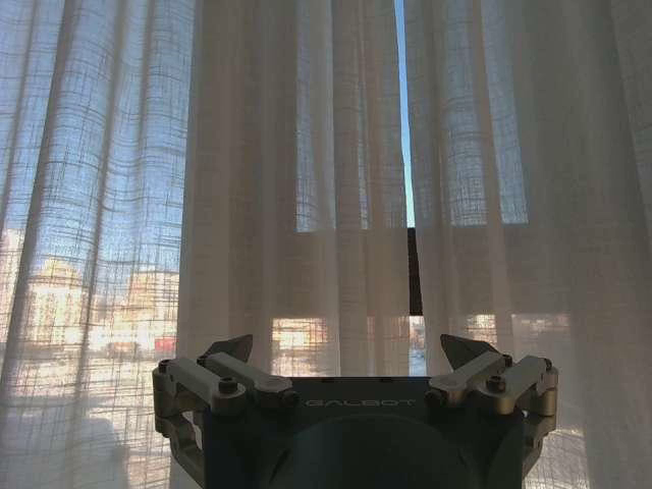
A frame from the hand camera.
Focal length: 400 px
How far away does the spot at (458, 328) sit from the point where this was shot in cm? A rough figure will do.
50 cm
